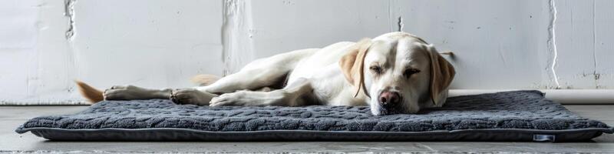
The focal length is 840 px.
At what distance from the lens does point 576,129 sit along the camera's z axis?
262 cm

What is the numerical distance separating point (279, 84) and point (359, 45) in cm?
68

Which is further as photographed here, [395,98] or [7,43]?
[7,43]

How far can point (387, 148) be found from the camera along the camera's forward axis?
2.49 m

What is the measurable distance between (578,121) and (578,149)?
11.0 inches

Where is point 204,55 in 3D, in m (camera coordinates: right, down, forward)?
(-0.58, -0.12, 4.79)

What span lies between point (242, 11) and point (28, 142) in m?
2.11

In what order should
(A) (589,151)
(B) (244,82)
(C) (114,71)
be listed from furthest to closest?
(C) (114,71), (B) (244,82), (A) (589,151)

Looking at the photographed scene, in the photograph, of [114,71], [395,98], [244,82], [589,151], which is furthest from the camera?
[114,71]

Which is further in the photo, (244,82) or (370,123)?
(244,82)

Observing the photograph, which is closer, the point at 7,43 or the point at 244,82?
the point at 244,82

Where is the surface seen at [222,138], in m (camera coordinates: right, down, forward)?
(-0.27, 0.20, 2.71)

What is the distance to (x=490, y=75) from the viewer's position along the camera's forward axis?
466 cm

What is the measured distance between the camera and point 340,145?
2559mm

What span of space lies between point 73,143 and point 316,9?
7.26 ft

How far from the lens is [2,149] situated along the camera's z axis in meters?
2.59

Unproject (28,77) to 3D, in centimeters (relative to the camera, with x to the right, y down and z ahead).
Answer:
(-162, 0, 490)

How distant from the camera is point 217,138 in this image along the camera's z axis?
2.71 m

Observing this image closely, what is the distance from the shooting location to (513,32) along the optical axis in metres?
4.61

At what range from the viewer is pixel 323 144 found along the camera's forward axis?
8.54 feet

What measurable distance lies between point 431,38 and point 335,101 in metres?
1.19

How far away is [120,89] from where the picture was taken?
12.6ft

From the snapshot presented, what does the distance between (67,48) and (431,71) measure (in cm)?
240
